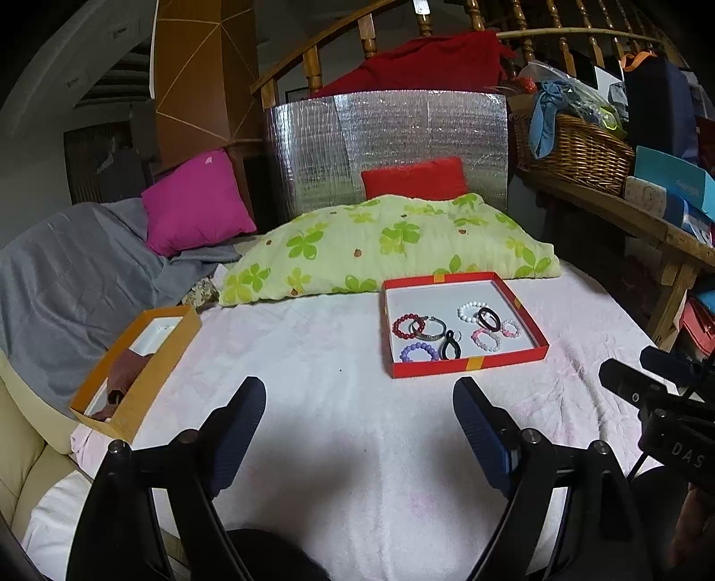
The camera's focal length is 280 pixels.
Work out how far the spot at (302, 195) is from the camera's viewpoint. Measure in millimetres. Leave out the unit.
1130
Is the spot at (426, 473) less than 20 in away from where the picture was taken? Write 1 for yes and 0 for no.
1
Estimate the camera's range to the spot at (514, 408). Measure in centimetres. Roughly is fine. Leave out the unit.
32
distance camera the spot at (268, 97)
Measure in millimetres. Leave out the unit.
917
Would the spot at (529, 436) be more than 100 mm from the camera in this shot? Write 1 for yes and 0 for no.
0
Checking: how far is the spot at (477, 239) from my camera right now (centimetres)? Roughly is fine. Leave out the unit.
59
